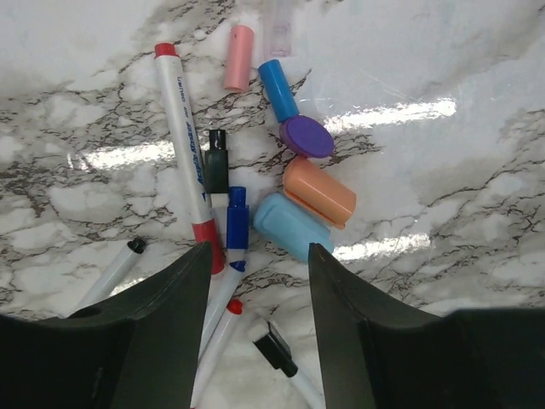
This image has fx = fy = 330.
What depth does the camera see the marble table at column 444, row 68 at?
18.4 cm
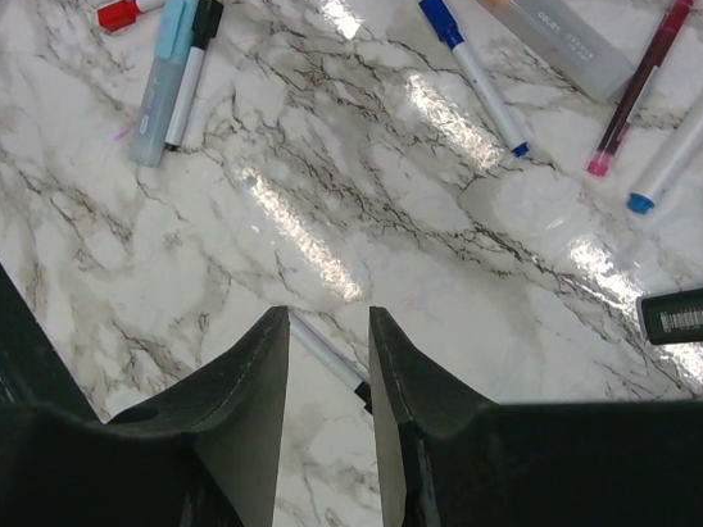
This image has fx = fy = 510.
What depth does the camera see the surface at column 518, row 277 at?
28.0 cm
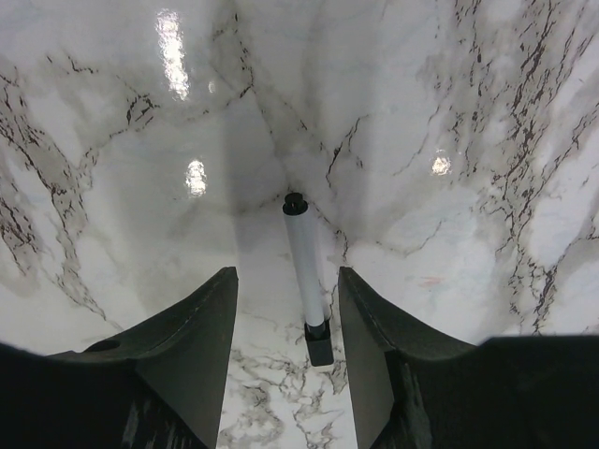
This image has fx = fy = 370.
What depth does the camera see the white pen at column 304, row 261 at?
15.7 cm
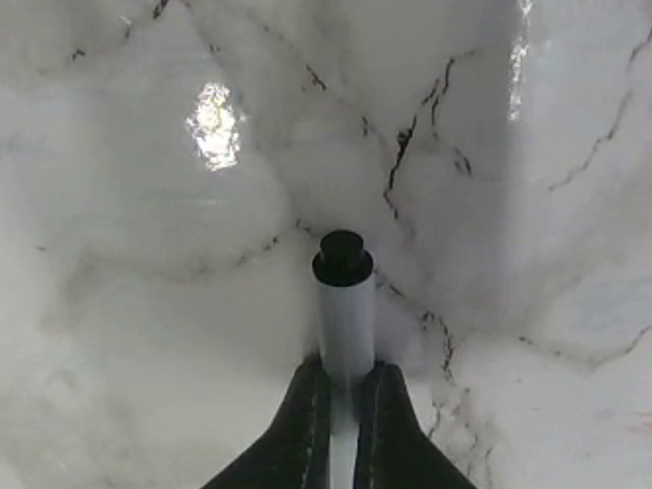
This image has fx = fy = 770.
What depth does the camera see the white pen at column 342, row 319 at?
13.0 cm
